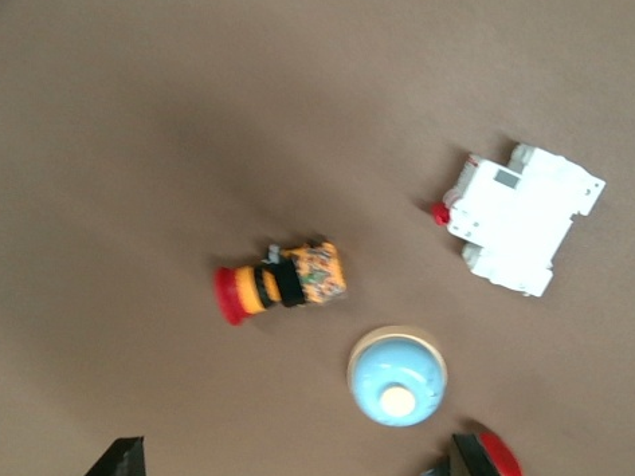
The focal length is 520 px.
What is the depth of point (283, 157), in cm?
32.1
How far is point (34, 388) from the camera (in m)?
0.384
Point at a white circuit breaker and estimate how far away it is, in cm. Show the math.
Pixel: (512, 212)
Edges: (475, 274), (546, 150)
Size in the image = √((546 - 475)² + (274 - 150)²) = 143 px
True size ≈ 7.6 cm
Depth = focal length · true size / size in the image = 520 · 7.6 / 143 = 27.6 cm
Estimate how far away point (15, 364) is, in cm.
38.0
